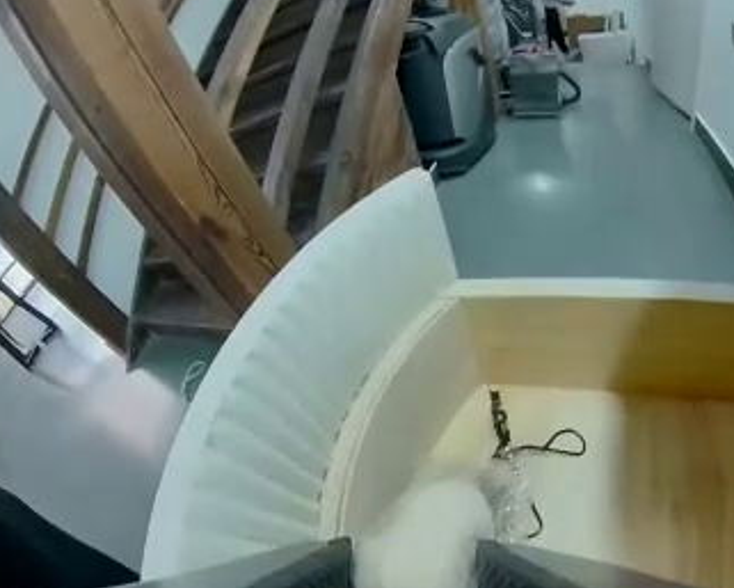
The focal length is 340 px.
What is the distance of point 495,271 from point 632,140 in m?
1.299

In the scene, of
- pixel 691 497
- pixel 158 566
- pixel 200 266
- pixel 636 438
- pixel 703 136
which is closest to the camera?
pixel 158 566

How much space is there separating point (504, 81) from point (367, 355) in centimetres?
245.4

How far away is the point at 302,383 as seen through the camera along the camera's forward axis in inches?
6.12

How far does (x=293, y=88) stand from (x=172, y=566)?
922 millimetres

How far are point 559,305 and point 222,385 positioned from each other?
0.183 metres

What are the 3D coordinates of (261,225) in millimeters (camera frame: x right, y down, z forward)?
(-191, -128, 645)

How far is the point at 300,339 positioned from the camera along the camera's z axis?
0.155m

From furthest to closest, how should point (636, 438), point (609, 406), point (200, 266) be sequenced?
1. point (200, 266)
2. point (609, 406)
3. point (636, 438)

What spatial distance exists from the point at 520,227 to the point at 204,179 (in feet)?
3.682

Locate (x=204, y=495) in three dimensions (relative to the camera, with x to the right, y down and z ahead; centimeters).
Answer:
(-5.9, 6.6, 10.3)

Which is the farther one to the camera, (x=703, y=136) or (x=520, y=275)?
(x=703, y=136)

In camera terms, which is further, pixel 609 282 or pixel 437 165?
pixel 437 165

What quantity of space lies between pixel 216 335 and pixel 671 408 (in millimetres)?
1375

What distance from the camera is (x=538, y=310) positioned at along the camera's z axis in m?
0.196

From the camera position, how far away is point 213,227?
55.9cm

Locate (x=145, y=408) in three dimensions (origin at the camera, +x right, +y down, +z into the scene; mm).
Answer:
(-996, 454, 1371)

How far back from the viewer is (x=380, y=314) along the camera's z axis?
7.56 inches

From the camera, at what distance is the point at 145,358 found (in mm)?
1629

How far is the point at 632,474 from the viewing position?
0.172m

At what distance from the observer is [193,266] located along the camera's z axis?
2.031 ft

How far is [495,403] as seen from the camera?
25.1cm
